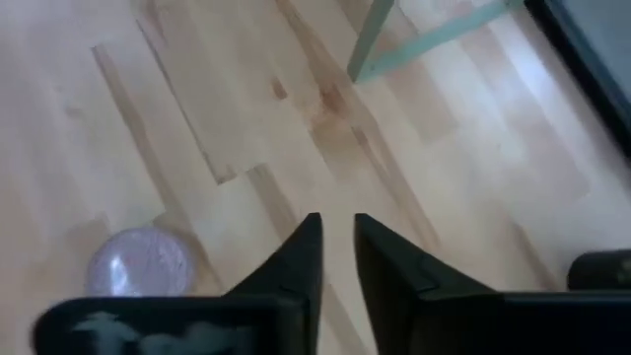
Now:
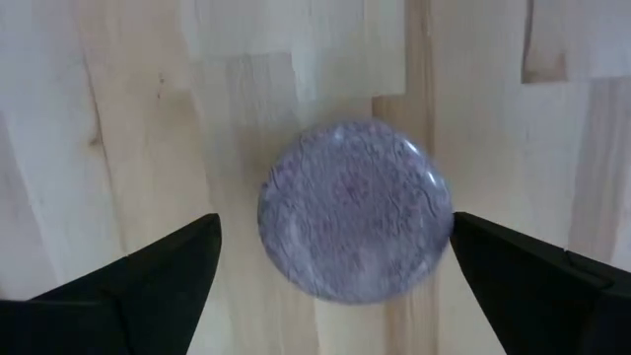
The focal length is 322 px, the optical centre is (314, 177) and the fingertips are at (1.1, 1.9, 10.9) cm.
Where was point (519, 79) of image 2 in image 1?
[216, 184]
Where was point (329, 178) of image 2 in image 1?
[117, 257]
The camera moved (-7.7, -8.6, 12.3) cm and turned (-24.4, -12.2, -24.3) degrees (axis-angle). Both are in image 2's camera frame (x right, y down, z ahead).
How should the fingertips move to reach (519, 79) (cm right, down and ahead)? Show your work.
Same point in image 1: (216, 184)
Lens distortion: small
Without the rotation = (216, 184) rotated by (24.4, 12.2, 24.3) degrees = (316, 15)
Shift in x = 316 − 519 = -203 px
Pixels from centre = 316 − 314 = 2 px
Depth = (focal length × move right − pixels from centre × move ahead) / shift = (322 × (-7.7) − 2 × 12.3) / (-203) = (-2479.4 − 24.6) / (-203) = -2504 / (-203) = 12.3 cm
Right of the camera = (x − centre x) × depth / focal length = (519 − 314) × 12.3 / 322 = 7.8 cm
Down from the camera = (y − centre y) × depth / focal length = (79 − 177) × 12.3 / 322 = -3.7 cm
From the fingertips = (right, down, depth) − fingertips = (7.8, -3.7, 12.3) − (1.1, 1.9, 10.9) = (6.7, -5.6, 1.4) cm
If I closed now, would that point be between the fingertips? no
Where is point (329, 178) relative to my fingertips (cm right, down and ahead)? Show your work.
Same point in image 1: (117, 257)
Lens distortion: small
Without the rotation = (117, 257) rotated by (24.4, 12.2, 24.3) degrees = (210, 51)
Shift in y = 51 − 178 = -127 px
Pixels from centre = 51 − 177 = -126 px
Depth = (focal length × move down − pixels from centre × move ahead) / shift = (322 × (-8.6) − (-126) × 12.3) / (-127) = (-2769.2 − (-1549.8)) / (-127) = -1219.4 / (-127) = 9.6 cm
Right of the camera = (x − centre x) × depth / focal length = (329 − 314) × 9.6 / 322 = 0.4 cm
Down from the camera = (y − centre y) × depth / focal length = (178 − 177) × 9.6 / 322 = 0.0 cm
From the fingertips = (right, down, depth) − fingertips = (0.4, 0.0, 9.6) − (1.1, 1.9, 10.9) = (-0.7, -1.9, -1.3) cm
If I closed now, would that point be between the fingertips? no
